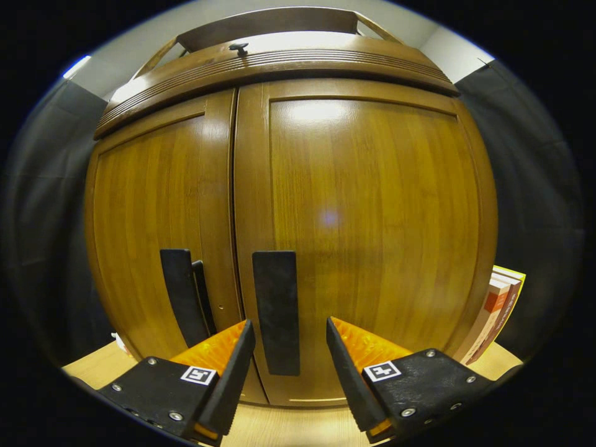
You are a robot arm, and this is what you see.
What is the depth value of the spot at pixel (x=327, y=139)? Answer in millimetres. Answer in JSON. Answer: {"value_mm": 162}
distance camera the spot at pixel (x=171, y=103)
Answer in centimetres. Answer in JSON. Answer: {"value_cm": 16}
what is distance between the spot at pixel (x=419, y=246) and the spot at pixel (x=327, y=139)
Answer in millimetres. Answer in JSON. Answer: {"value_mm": 140}
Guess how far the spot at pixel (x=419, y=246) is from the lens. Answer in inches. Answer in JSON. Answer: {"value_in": 6}
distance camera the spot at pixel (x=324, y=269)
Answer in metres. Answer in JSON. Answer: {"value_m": 0.17}
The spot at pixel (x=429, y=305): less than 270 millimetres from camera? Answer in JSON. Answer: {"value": true}
